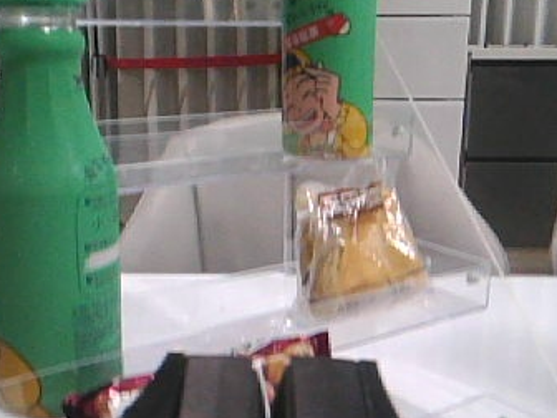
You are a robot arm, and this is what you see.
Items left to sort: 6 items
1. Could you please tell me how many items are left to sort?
6 items
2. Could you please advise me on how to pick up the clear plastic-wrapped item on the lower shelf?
Grip it gently by its sides so that the soft contents aren't crushed.
3. The surface at x=320, y=20: less than 20 centimetres from camera?
no
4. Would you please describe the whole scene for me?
A clear stand with shelves is on a white table, holding a green container with a cartoon figure on it and a clear-wrapped package of golden-brown food. A green bottle is in the left foreground, and a shiny red packet is near the dark gripper at the bottom. White chairs and cabinets can be seen in the background.
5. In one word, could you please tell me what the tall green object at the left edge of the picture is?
Bottle
